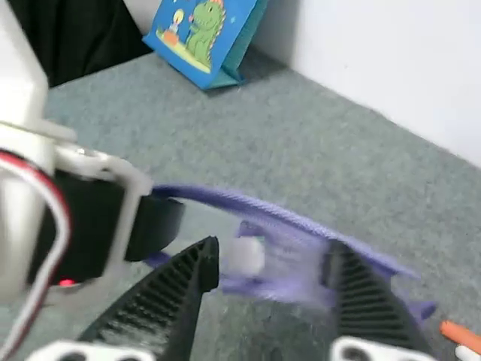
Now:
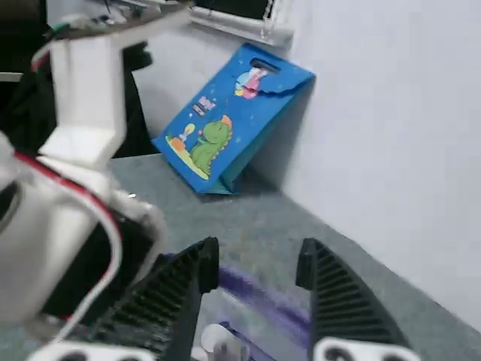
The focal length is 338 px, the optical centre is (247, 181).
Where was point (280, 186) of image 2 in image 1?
[289, 64]
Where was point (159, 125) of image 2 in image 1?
[147, 18]
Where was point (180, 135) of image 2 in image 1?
[171, 27]
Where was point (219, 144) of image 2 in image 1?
[214, 29]
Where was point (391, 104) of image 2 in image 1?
out of view
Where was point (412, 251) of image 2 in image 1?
[436, 109]
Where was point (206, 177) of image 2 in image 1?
[207, 70]
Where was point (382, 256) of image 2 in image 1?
[403, 120]
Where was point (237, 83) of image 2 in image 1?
out of view
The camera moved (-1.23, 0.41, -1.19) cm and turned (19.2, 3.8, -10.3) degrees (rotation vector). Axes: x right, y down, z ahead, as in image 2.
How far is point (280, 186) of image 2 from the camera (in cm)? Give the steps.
Match in image 1: (289, 64)
Lens distortion: small
Corrected for the turn = (289, 64) rotated by (-19.2, -3.8, 10.3) degrees = (274, 188)
Shift in x = 274 - 280 = -6 px, too small to triangulate
Estimated depth ~ 63.4 cm
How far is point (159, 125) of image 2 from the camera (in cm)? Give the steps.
Match in image 1: (147, 18)
Lens distortion: small
Corrected for the turn = (147, 18) rotated by (-19.2, -3.8, 10.3) degrees = (152, 125)
Shift in x = 152 - 159 = -7 px, too small to triangulate
Estimated depth ~ 100.2 cm
